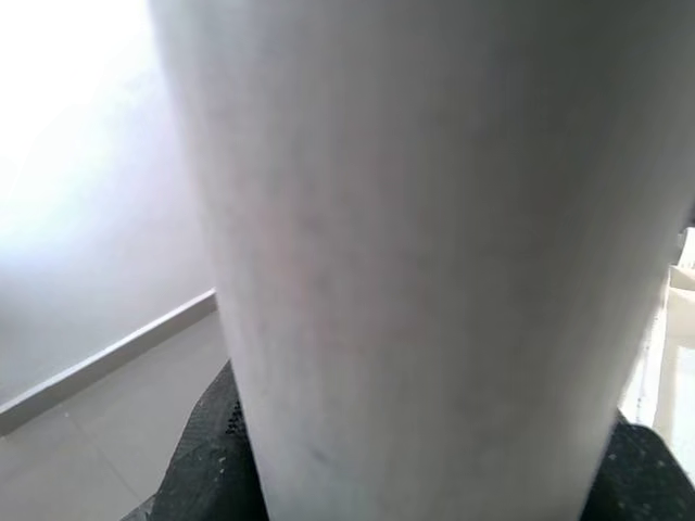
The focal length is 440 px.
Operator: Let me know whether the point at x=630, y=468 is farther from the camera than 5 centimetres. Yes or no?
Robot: Yes.
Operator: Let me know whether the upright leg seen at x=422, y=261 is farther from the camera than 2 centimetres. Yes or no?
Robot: Yes.
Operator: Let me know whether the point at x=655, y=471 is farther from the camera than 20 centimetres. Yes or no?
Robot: No.
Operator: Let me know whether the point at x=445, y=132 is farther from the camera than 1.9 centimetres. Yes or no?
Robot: Yes.
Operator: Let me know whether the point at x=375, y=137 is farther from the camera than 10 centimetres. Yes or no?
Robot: No.
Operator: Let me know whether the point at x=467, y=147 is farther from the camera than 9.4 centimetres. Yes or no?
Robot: No.
